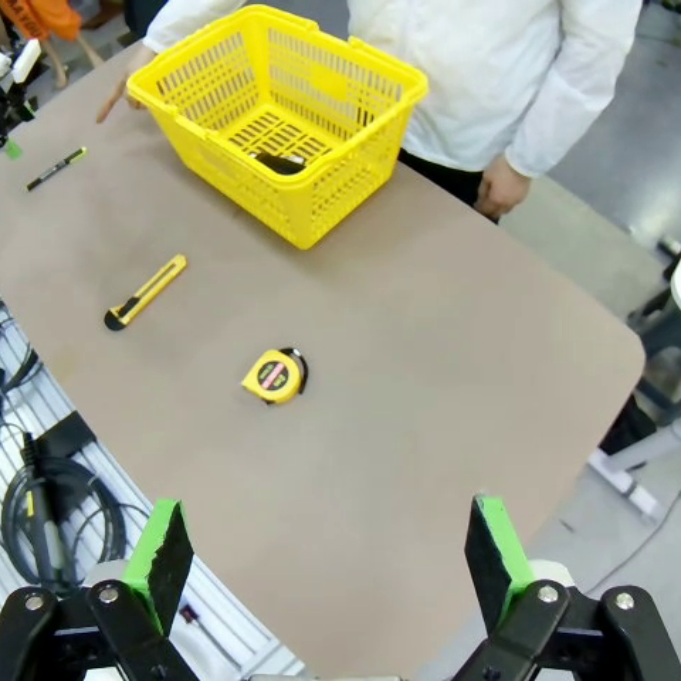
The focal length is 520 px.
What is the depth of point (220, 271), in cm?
69.9
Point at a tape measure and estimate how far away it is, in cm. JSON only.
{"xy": [277, 376], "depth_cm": 61.1}
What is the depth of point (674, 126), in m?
2.019
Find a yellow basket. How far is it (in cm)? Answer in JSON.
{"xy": [258, 81], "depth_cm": 77.4}
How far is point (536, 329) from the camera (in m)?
0.636
